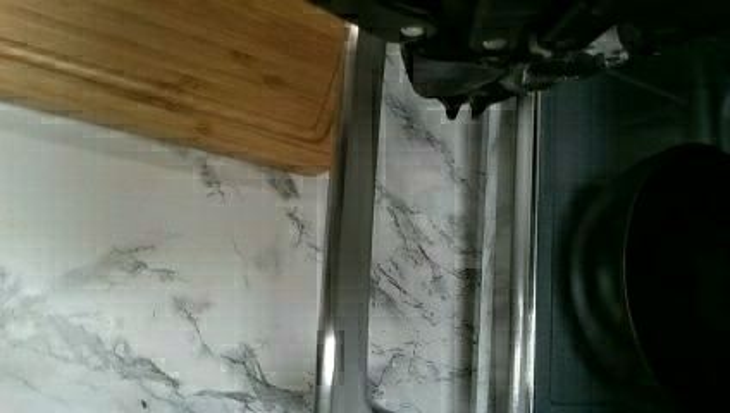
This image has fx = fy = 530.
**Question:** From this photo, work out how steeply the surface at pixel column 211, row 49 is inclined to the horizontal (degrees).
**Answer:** 1

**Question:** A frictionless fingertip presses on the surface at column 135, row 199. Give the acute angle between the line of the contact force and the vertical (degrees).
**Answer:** 0

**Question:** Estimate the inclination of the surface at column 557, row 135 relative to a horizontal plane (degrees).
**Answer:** 3

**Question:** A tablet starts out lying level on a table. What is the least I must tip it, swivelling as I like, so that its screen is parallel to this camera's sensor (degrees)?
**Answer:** 27

